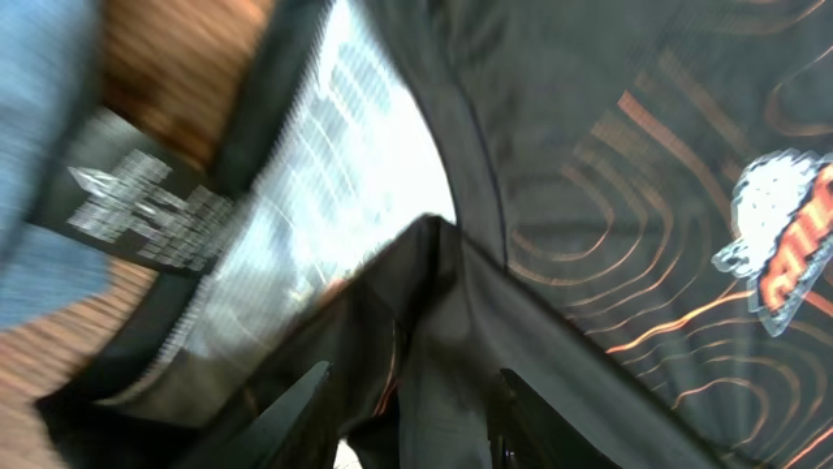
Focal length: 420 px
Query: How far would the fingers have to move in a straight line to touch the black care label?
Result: That's about 7.7 cm.
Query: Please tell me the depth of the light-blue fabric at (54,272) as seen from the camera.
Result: Roughly 9.4 cm from the viewpoint.
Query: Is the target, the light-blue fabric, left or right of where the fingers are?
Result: From what I can see, left.
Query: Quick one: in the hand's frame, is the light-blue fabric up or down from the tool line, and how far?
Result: Target offset 2.3 cm up.
